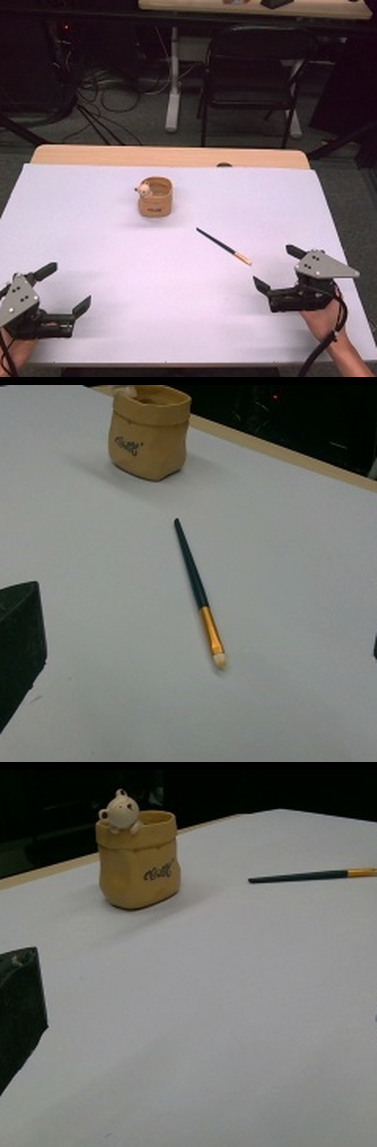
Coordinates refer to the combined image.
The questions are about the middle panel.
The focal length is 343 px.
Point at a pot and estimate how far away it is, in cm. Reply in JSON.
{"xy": [149, 431], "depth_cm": 32.5}
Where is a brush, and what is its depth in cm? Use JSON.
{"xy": [198, 591], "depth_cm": 23.3}
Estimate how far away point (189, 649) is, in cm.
20.3
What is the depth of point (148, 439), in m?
0.329
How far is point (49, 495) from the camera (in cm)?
32.1
